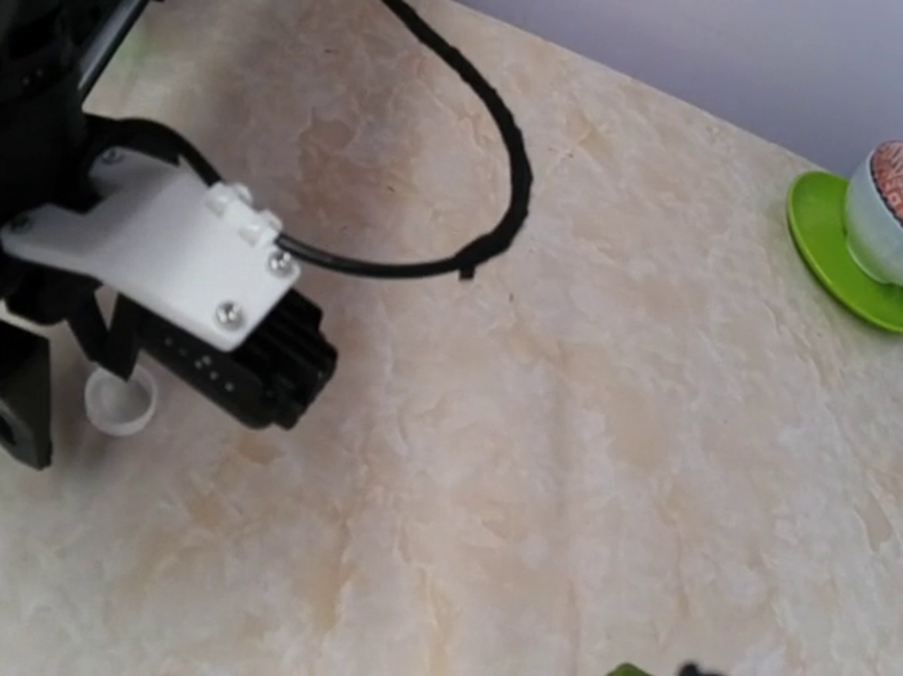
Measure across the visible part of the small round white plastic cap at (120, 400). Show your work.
Physical span ≈ 3.0 cm
Edges: (85, 400), (157, 400)
Span in the image = 157 − 85 = 72 px
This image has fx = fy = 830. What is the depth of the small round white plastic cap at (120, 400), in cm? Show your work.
Depth = focal length × physical span ÷ span in the image = 830 × 3.0 ÷ 72 = 34.6 cm
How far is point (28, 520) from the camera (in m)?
0.297
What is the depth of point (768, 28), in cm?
63.9
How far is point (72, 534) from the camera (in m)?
0.301
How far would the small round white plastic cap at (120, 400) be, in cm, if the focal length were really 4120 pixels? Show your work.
Depth = focal length × physical span ÷ span in the image = 4120 × 3.0 ÷ 72 = 171.7 cm
